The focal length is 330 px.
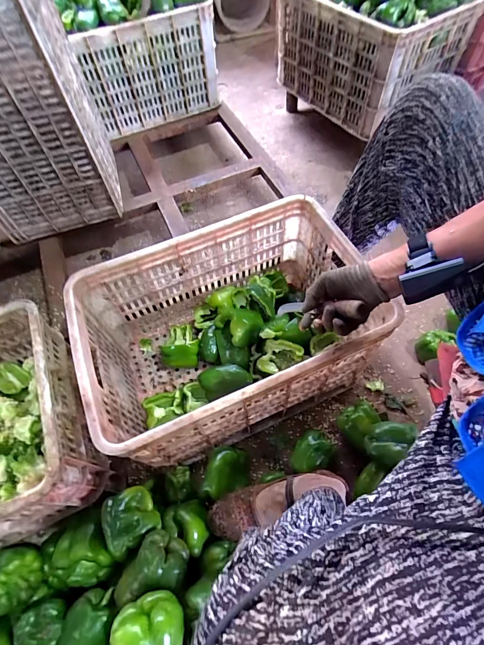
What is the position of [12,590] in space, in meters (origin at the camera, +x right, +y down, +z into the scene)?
(-0.355, 0.413, 0.517)

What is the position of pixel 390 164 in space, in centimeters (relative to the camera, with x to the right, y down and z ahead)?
(22.1, -23.5, 49.6)

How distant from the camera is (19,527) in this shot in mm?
530

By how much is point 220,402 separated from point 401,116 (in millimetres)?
473

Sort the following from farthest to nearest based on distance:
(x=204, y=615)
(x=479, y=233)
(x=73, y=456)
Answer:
(x=73, y=456) > (x=479, y=233) > (x=204, y=615)

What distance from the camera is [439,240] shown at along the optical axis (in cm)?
39.9

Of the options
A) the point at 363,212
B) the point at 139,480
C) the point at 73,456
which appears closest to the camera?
the point at 73,456

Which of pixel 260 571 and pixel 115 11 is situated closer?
pixel 260 571

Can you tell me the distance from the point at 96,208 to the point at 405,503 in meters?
0.882

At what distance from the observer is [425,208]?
466 mm

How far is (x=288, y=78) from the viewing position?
117.9cm

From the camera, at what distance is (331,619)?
21.4 cm

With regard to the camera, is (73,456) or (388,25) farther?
(388,25)

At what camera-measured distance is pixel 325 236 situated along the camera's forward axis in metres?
0.680

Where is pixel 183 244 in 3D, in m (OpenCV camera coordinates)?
(-0.113, -0.153, 0.650)

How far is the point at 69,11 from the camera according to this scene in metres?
0.847

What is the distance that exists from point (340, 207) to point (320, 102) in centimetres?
71.5

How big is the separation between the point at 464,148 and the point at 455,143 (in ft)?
0.042

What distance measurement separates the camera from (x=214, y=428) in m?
0.578

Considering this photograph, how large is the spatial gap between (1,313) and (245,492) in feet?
1.766

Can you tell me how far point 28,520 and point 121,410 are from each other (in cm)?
20.8

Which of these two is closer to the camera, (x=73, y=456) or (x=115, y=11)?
(x=73, y=456)

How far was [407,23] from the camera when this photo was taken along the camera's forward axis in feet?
2.752
